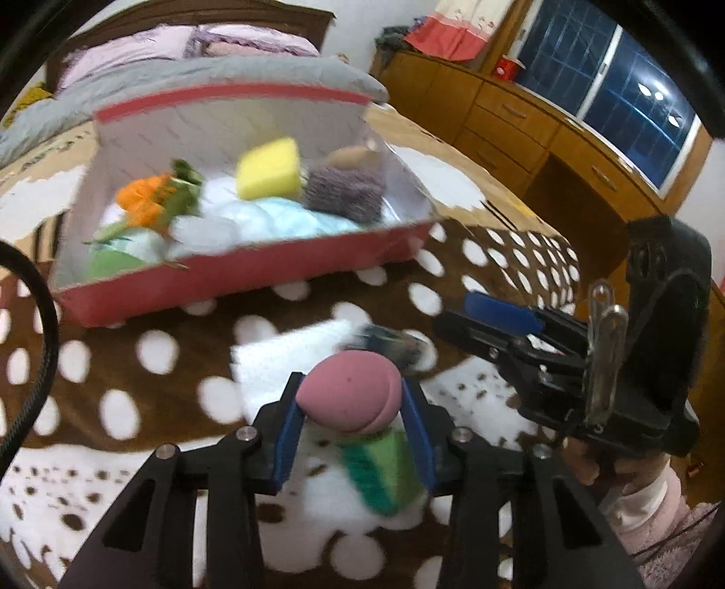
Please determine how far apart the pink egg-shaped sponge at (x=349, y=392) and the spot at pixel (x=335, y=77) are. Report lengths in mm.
1013

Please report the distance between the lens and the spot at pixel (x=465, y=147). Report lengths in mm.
1264

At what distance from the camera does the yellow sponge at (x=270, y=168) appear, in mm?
206

